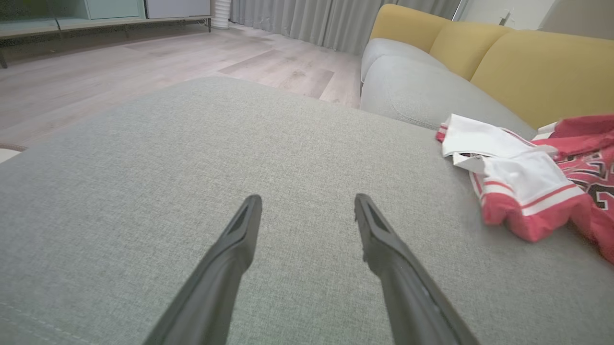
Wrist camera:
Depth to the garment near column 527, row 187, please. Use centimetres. Roughly 24.3 cm.
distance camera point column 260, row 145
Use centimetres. Roughly 27.1 cm.
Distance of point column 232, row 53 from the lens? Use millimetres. Roughly 2043 mm.
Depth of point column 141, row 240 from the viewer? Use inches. Roughly 6.6 in.
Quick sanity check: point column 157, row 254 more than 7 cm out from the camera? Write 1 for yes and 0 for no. 1
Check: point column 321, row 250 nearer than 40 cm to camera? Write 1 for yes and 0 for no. 1
